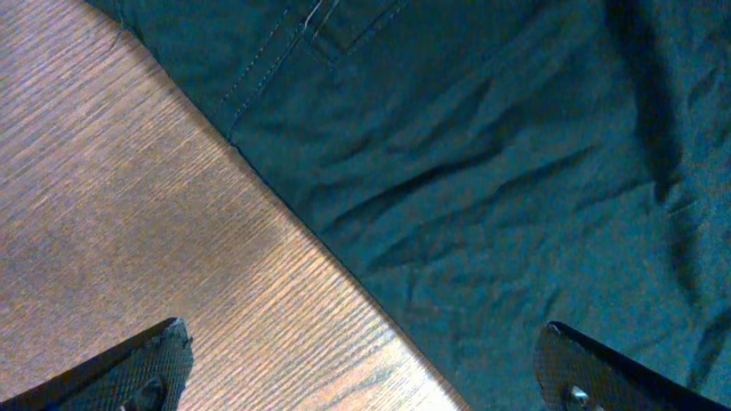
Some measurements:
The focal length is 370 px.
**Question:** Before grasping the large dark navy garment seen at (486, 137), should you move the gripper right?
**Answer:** yes

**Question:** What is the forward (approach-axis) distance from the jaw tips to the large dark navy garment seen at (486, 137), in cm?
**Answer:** 13.1

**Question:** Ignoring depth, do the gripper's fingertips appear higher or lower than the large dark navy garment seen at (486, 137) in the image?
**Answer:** lower

